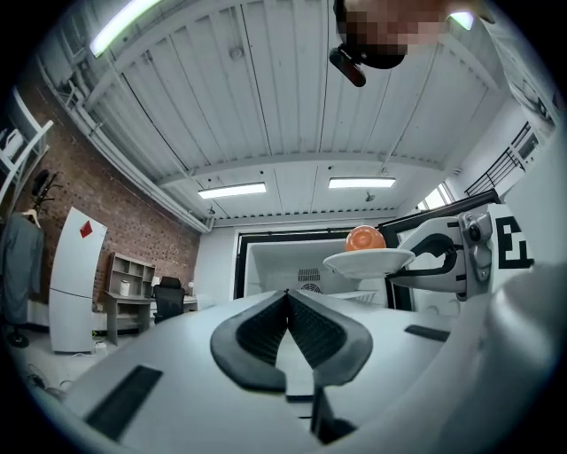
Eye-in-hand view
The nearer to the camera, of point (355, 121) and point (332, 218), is point (355, 121).
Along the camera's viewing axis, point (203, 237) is 3.51 meters out.
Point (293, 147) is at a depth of 1.76 meters.
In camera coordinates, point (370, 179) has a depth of 1.82 meters.
